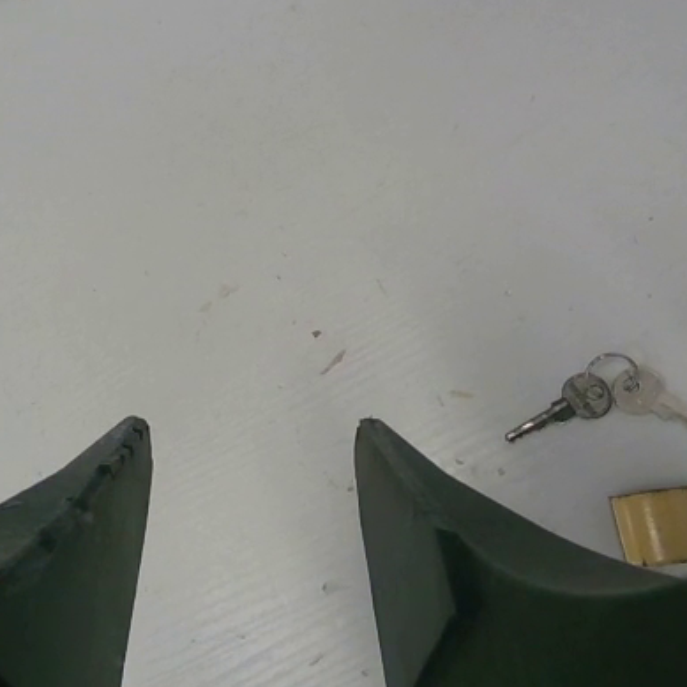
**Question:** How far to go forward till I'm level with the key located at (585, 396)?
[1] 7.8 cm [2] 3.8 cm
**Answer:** 1

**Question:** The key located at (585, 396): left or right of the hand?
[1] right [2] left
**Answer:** 1

